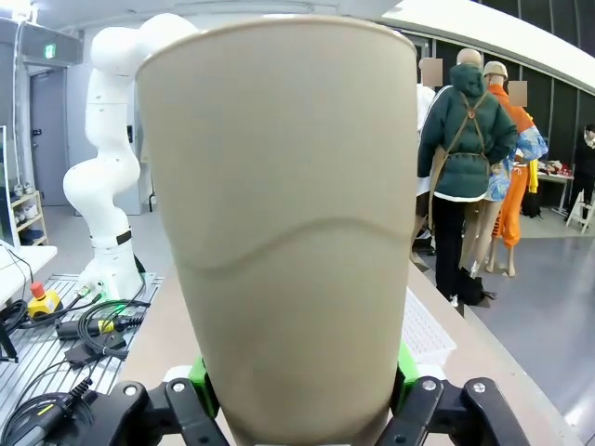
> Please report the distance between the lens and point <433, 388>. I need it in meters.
The z-distance from the camera to point <433, 388> is 0.092 m.
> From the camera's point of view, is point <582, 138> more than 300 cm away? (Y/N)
Y.
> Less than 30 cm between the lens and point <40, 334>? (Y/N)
N.
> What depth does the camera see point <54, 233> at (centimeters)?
Relative to the camera, point <54, 233> sits at a depth of 307.6 cm.
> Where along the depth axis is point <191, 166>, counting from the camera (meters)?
In this image, the depth of point <191, 166> is roughly 0.067 m.
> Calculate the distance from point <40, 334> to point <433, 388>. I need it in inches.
The Euclidean distance from point <40, 334> to point <433, 388> measures 36.3 in.
